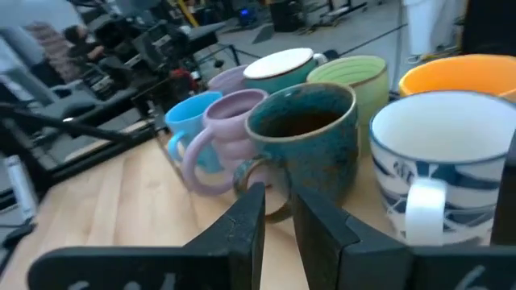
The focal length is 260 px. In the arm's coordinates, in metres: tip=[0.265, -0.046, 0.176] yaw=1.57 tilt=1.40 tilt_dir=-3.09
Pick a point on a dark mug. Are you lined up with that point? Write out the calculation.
Dark mug: pixel (310, 140)
Spot straight below the gripper: below the image
Error right in the image ~ 0.021 m
Error up in the image ~ 0.093 m
Image right, in the arm's axes = (cos(yaw), sin(yaw)) = (cos(1.57), sin(1.57)) = (0.001, 1.000)
Image up, in the arm's axes = (-sin(yaw), cos(yaw)) = (-1.000, 0.001)
Move = error right * image right + error up * image up = 0.021 * (0.001, 1.000) + 0.093 * (-1.000, 0.001) = (-0.093, 0.021) m
New position = tip + move = (0.265, -0.046) + (-0.093, 0.021) = (0.172, -0.025) m
Length of the move = sqrt((-0.093)**2 + 0.021**2) = 0.095 m
Lined up (within 0.02 m)? 0.095 >= 0.02, so no
